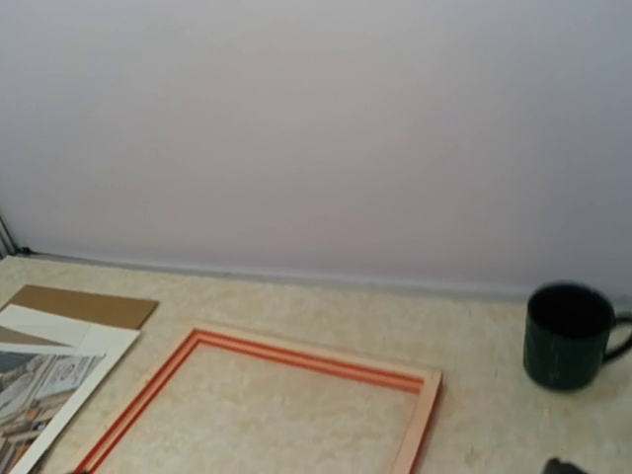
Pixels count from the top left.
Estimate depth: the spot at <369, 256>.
69.8 centimeters
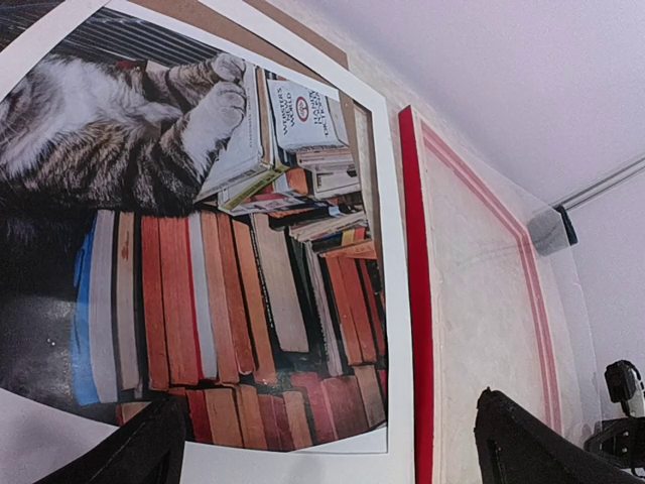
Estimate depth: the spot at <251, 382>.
11.5 centimeters
